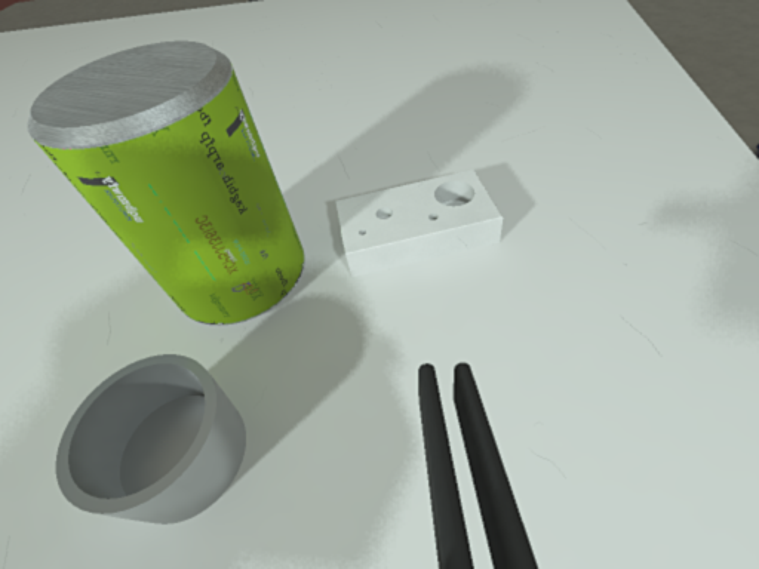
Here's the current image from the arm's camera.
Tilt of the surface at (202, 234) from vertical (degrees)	0
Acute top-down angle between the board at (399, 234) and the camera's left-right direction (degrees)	11
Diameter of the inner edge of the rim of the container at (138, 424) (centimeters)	4.8
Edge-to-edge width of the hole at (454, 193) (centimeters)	2.2
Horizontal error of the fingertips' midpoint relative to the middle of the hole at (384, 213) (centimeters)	13.5
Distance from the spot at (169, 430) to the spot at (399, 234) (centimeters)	13.6
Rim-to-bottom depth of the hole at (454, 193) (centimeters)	1.4
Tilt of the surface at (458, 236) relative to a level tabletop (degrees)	89
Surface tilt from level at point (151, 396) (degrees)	86
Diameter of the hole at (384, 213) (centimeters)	1.0
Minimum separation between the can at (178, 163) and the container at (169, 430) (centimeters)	3.3
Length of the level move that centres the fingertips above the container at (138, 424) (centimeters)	10.7
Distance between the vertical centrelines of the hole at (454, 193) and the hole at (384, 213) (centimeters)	4.1
